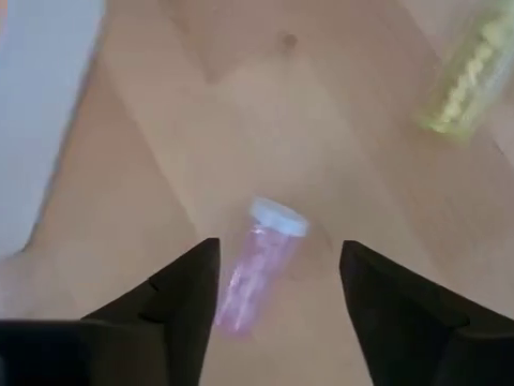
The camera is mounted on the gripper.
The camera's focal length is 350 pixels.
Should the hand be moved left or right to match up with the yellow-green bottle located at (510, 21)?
right
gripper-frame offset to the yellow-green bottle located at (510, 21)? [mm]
right 88, up 73, forward 48
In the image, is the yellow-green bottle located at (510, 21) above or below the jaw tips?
above
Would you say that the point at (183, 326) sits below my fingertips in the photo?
yep
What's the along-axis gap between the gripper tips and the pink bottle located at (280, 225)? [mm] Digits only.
60
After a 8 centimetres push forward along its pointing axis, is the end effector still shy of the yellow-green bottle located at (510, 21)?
nope
